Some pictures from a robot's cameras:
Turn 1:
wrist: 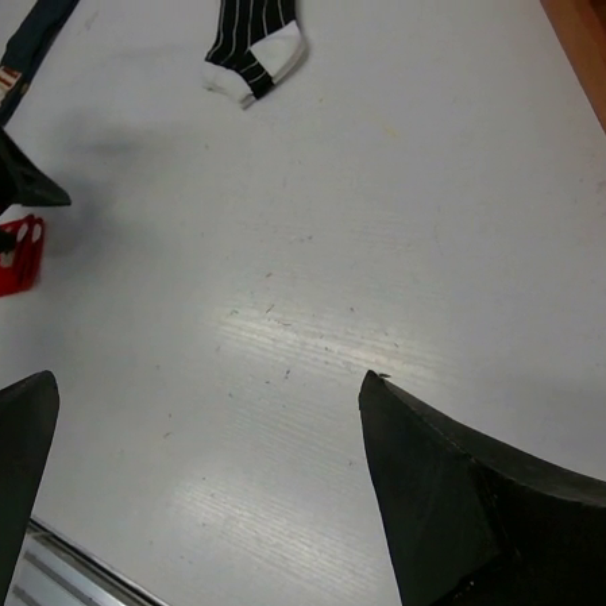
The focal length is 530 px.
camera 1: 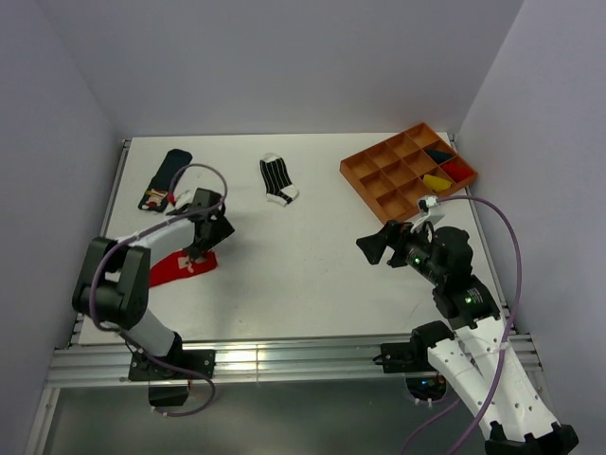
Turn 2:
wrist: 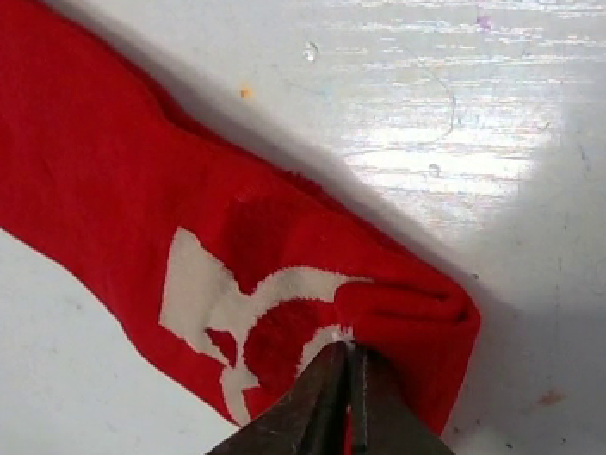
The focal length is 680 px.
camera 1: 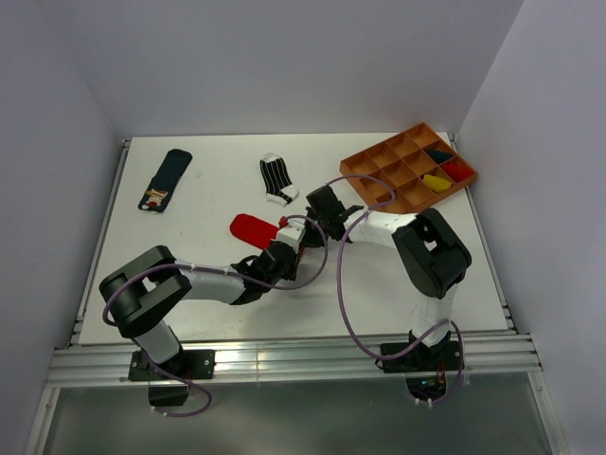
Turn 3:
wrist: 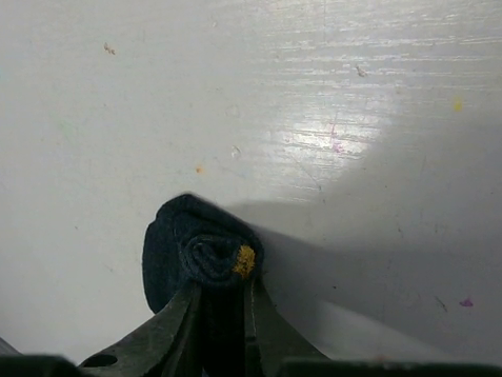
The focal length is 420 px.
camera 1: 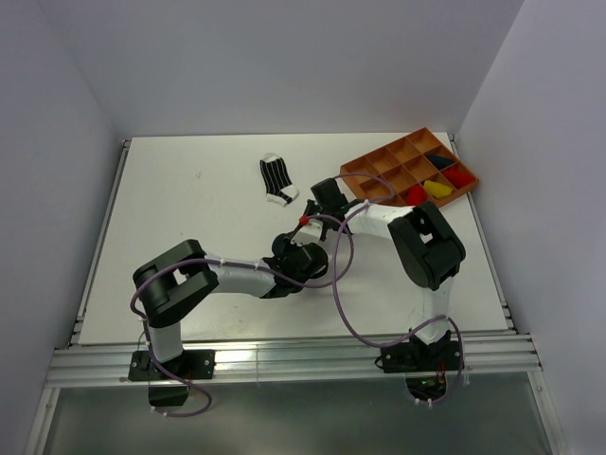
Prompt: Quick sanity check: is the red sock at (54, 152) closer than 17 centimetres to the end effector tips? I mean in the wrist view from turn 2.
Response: yes

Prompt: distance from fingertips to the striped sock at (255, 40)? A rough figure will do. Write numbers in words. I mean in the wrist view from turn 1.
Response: forty-two centimetres

